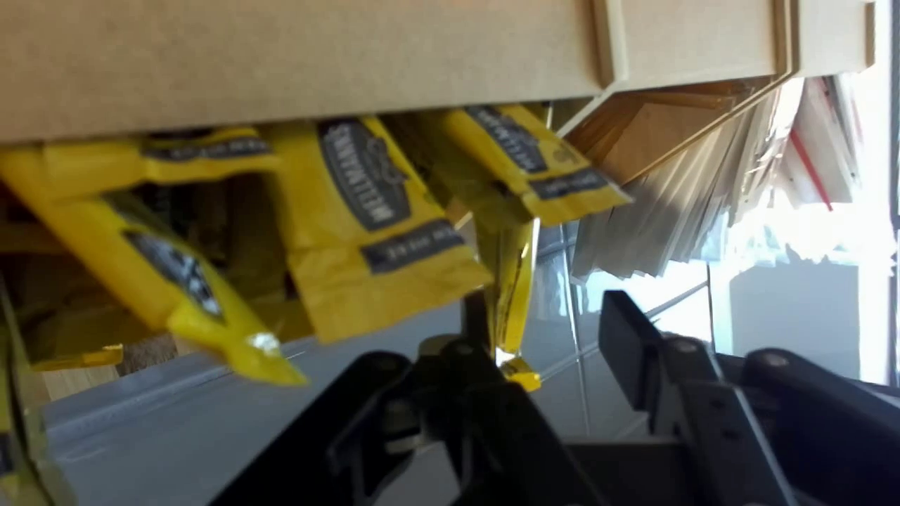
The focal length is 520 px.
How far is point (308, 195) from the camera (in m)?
0.09
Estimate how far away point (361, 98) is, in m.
0.10
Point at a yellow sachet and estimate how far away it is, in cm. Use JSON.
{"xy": [382, 264], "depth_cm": 8.2}
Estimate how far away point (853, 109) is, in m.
0.33
